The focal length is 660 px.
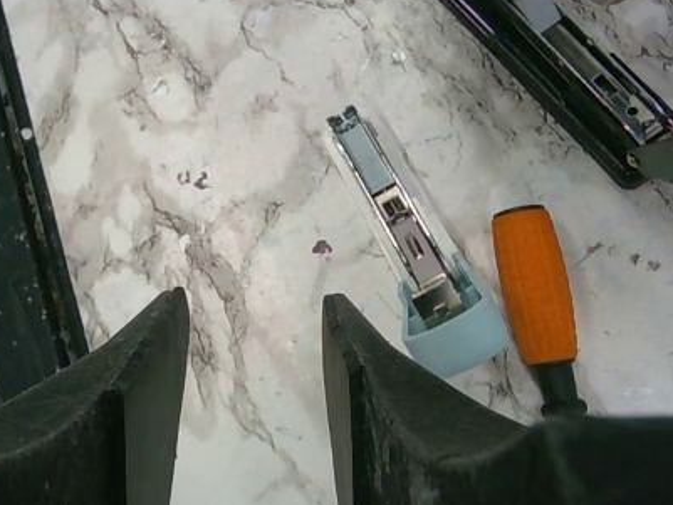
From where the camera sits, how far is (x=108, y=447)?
83 millimetres

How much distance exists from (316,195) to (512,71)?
11.0 cm

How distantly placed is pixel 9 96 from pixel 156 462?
14.58 inches

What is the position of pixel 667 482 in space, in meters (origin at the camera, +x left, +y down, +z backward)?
(-0.016, 0.011, -0.034)

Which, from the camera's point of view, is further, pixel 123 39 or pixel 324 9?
pixel 123 39

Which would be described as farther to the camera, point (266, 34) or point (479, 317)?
point (266, 34)

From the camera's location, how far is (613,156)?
28.9cm

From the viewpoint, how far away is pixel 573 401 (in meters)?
0.271

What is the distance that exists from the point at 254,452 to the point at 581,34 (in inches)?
9.39

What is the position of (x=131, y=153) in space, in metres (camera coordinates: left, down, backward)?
(0.118, -0.057, -0.368)

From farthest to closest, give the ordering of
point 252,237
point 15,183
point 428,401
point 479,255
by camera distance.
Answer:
1. point 15,183
2. point 252,237
3. point 479,255
4. point 428,401

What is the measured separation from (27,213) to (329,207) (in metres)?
0.191

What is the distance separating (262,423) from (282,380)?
2.3cm

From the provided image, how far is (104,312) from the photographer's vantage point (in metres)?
0.350

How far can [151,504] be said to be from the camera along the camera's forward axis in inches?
4.30

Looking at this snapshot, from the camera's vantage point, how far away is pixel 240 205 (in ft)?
1.122

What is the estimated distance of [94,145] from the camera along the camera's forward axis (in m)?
0.377

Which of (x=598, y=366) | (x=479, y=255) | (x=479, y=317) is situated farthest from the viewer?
(x=479, y=255)

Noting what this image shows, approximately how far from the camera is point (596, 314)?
0.940 feet

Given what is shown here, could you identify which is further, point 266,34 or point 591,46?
point 266,34

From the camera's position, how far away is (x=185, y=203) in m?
0.351

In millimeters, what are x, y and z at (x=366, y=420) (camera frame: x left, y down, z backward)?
(-4, 21, -83)

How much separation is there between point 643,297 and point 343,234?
133 mm
